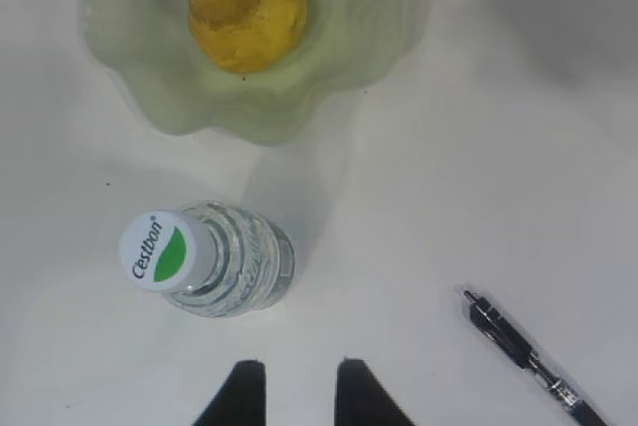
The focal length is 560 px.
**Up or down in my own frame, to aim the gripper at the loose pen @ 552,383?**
down

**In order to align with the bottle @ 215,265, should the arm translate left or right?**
left

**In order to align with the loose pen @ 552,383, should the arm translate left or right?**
right

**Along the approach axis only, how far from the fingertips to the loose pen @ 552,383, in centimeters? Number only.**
19.1

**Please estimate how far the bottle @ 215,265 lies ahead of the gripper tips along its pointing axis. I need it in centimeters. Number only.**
10.8

